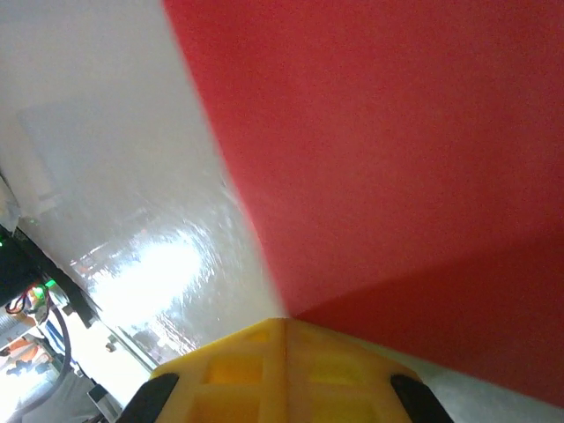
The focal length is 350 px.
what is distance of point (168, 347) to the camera About 19.9 cm
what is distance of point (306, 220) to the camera About 6.9 cm
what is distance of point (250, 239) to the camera About 8.5 cm
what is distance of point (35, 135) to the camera About 14.8 cm
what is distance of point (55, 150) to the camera About 14.2 cm
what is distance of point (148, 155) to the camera About 9.6 cm
